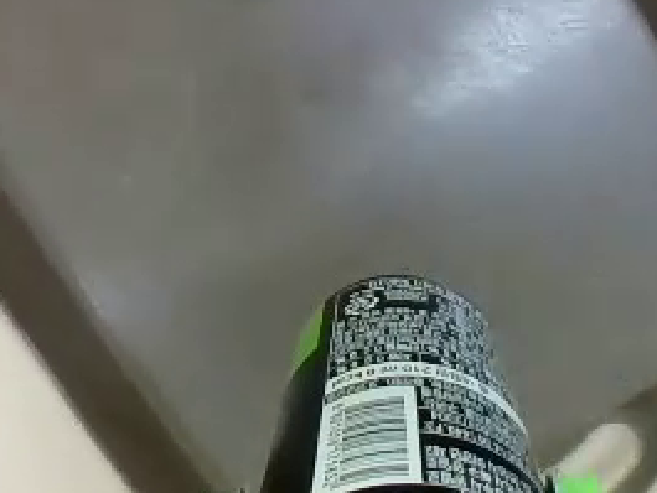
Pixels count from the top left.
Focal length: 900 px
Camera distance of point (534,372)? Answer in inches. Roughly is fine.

14 inches

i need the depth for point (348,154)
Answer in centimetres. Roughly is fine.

34 centimetres

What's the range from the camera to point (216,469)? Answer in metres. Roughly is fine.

0.38 metres

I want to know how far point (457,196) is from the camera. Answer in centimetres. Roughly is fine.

34 centimetres

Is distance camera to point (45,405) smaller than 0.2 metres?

no

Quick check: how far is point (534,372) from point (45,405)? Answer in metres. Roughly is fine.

0.21 metres

